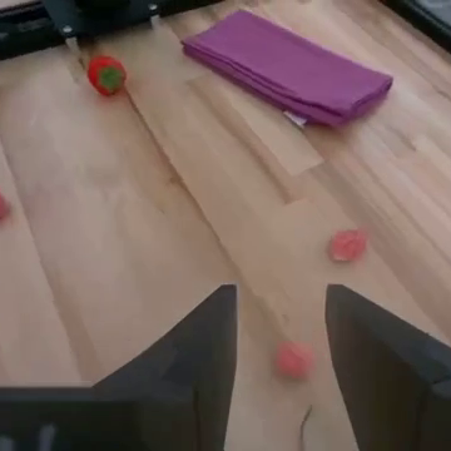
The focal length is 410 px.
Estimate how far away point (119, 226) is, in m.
0.353
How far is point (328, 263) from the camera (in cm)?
34.2
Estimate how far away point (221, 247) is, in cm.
34.6
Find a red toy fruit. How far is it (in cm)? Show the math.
Pixel: (105, 68)
Endpoints: (94, 86), (118, 62)
Apparent size = √((118 − 94)² + (86 − 62)²) = 34 px
Physical size ≈ 3.6 cm
Depth = focal length × physical size ÷ apparent size = 410 × 3.6 ÷ 34 = 43.4 cm
